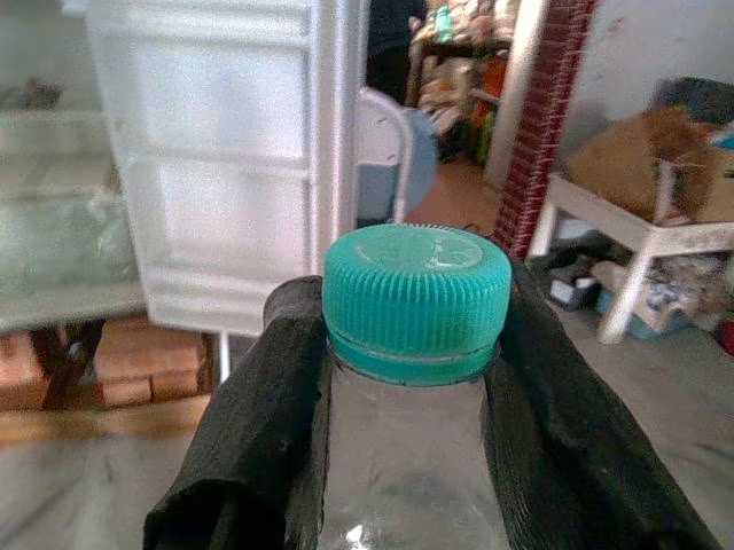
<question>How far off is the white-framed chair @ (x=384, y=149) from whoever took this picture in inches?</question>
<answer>35.4 in</answer>
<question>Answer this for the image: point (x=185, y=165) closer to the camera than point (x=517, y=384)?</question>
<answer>No</answer>
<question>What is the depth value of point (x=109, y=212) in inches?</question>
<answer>37.9 in</answer>
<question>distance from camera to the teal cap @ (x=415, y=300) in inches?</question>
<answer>2.5 in</answer>
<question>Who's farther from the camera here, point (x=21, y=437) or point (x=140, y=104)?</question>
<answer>Point (x=21, y=437)</answer>
